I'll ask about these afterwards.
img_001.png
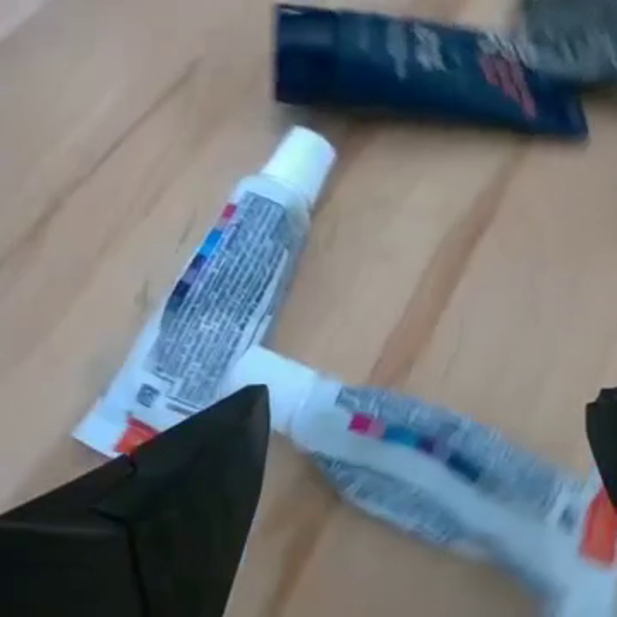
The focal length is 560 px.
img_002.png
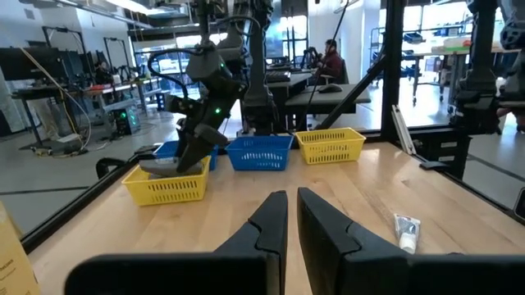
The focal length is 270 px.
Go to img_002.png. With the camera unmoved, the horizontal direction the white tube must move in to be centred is left.
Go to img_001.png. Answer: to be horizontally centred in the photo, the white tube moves right.
